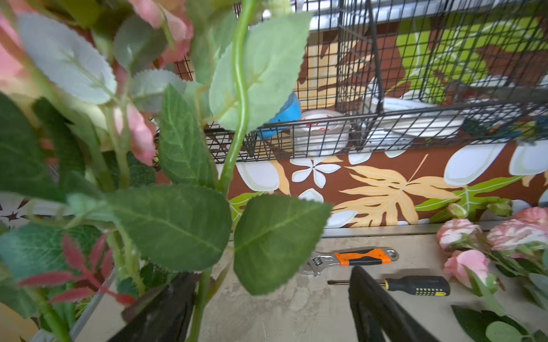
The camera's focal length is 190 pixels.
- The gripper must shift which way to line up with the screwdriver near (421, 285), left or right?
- Right.
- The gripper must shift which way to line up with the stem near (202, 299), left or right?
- Left.
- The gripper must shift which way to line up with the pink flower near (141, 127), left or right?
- Left.
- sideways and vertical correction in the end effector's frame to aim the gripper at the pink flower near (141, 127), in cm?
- Move 5.8 centimetres to the left and 6.5 centimetres up.
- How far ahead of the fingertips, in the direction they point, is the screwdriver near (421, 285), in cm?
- 13.6 centimetres along the approach axis.
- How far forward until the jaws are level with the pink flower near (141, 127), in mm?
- Approx. 22 millimetres.
